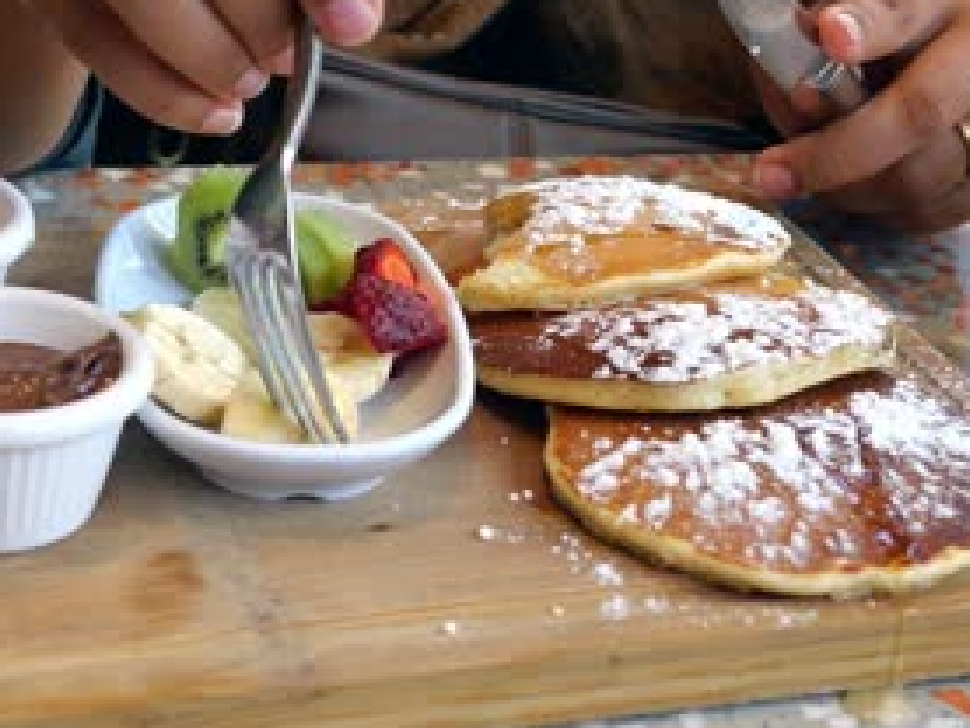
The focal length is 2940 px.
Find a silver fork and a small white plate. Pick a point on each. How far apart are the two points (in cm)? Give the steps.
Silver fork: pixel (281, 264), depth ≈ 72.6 cm
Small white plate: pixel (383, 414), depth ≈ 75.9 cm
Offset across the image ≈ 4.5 cm
Depth offset = 75.9 - 72.6 = 3.3 cm
Total distance = √(offset across the image² + depth offset²) = √(4.5² + 3.3²) = 5.6 cm
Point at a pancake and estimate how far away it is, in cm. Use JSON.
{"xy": [793, 488], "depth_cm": 72.1}
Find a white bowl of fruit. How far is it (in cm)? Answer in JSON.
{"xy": [348, 323], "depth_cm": 77.2}
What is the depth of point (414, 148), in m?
1.010
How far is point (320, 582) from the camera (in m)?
0.682
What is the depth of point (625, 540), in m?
0.702
